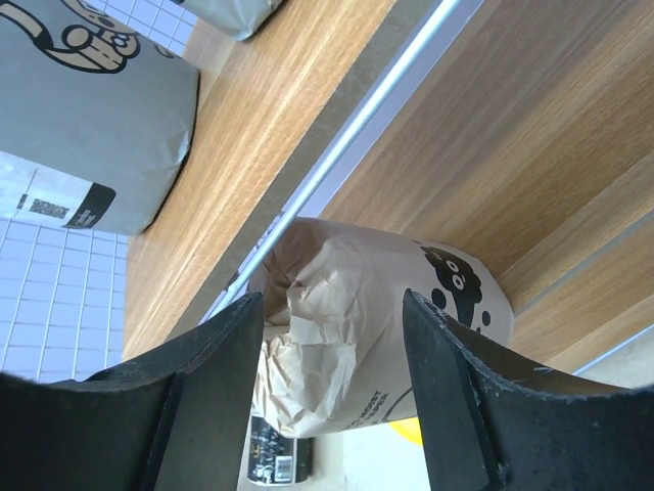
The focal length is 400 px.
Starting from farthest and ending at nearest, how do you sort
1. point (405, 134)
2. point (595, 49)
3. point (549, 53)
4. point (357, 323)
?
point (405, 134)
point (549, 53)
point (595, 49)
point (357, 323)

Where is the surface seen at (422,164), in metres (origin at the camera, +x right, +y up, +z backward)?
(0.065, 0.065, -0.298)

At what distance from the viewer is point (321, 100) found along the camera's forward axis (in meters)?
0.106

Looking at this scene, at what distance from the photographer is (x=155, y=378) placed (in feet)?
0.227

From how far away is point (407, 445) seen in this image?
54.9cm

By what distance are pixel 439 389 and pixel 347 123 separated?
0.073 metres

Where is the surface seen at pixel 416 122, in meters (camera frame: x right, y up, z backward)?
(0.063, 0.100, -0.311)

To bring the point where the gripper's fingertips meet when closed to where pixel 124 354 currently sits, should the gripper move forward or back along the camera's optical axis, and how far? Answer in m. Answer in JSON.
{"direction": "forward", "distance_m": 0.049}

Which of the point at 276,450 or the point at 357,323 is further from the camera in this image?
the point at 276,450

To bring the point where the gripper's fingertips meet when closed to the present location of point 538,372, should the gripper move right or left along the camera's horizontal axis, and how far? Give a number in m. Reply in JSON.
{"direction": "right", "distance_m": 0.040}

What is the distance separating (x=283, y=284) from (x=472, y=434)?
107 mm

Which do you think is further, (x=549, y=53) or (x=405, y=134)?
(x=405, y=134)

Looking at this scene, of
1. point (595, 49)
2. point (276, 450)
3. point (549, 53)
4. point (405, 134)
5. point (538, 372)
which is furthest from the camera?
point (276, 450)

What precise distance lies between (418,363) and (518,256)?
130mm

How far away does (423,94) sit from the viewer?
0.311 meters

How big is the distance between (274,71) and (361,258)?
7.8 cm

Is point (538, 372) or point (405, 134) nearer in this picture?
point (538, 372)

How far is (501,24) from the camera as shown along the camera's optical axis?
0.266 m

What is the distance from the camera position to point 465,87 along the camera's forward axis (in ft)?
0.917

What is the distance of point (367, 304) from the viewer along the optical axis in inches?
6.14

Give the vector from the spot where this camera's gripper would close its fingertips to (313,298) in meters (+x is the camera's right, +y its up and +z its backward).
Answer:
(-0.007, 0.000, -0.007)

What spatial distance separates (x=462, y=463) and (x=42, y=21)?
209 millimetres

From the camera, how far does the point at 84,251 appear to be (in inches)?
9.05

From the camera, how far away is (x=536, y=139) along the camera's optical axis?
9.05 inches

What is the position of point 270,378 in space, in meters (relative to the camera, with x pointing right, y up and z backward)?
(-0.025, -0.050, -0.158)

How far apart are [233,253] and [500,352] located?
0.283 ft

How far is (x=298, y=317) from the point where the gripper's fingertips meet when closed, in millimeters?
16
